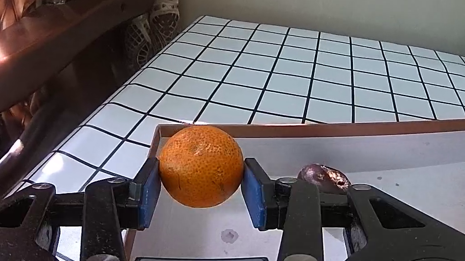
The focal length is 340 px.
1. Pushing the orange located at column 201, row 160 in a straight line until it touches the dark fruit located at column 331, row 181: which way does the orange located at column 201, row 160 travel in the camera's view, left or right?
right
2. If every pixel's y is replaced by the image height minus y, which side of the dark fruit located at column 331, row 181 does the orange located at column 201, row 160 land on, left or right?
left
